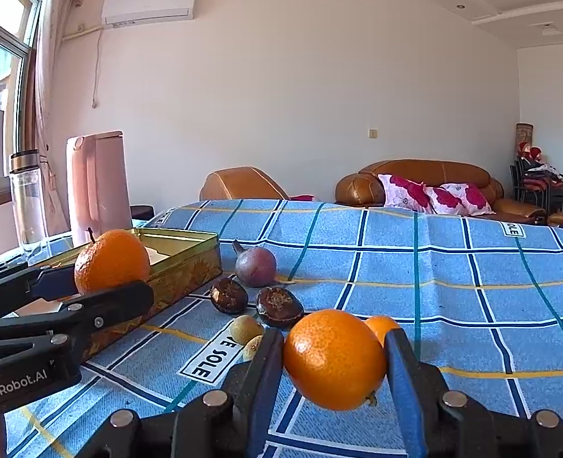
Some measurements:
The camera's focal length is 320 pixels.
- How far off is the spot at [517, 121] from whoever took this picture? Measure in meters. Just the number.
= 3.445
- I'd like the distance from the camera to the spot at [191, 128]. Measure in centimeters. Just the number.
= 250.1
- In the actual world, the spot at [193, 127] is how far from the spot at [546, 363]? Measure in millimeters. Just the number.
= 2691
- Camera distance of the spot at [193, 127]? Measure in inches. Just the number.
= 98.6
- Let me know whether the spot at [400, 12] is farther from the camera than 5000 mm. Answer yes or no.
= no
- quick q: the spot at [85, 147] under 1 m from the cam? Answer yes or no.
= yes
